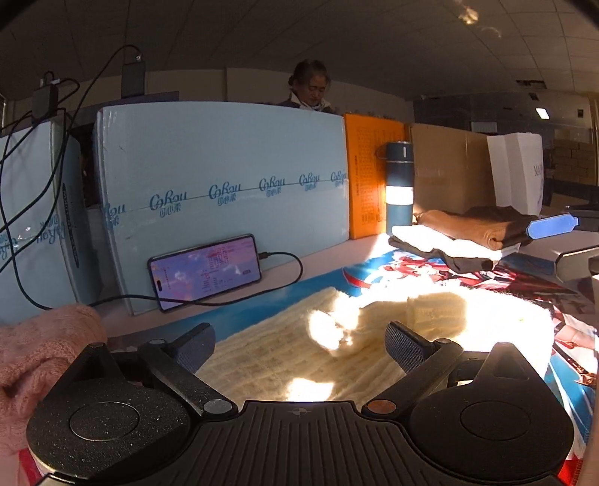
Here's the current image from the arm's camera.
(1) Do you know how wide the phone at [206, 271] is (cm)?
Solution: 7.0 cm
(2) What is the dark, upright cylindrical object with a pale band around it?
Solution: A flask or bottle
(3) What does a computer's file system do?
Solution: It organizes how files are stored on a drive and found again.
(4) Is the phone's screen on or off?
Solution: On
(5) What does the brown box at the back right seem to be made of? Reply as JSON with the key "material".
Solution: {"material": "cardboard"}
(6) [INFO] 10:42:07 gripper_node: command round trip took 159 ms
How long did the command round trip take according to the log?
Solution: 159 ms
